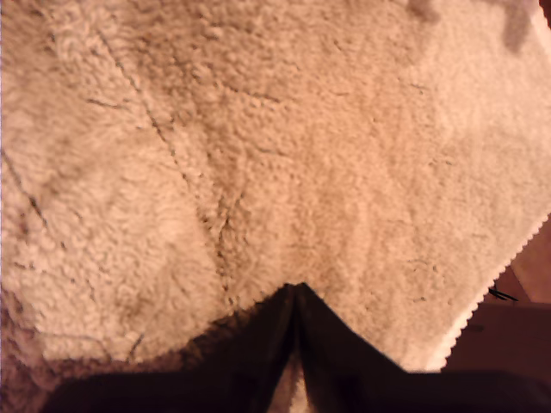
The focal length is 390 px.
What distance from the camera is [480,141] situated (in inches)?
7.05

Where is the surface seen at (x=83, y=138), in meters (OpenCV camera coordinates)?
(-0.049, -0.018, 0.095)

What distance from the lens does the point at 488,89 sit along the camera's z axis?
0.593 feet

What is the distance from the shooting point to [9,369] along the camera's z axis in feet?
0.289

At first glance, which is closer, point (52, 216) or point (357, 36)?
point (52, 216)

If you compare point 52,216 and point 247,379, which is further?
point 52,216

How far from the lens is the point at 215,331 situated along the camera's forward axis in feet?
0.370

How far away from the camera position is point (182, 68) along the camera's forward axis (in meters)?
0.106

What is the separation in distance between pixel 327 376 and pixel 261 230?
5.1 cm

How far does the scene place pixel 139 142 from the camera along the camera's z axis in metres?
0.102

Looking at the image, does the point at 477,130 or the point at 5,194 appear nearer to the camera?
the point at 5,194

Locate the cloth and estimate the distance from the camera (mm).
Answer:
[301, 128], 129 mm

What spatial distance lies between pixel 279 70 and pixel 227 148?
31mm

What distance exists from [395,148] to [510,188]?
74 millimetres

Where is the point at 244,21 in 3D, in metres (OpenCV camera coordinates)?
(-0.012, -0.057, 0.116)

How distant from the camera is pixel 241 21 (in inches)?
4.53

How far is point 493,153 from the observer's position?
0.183 meters
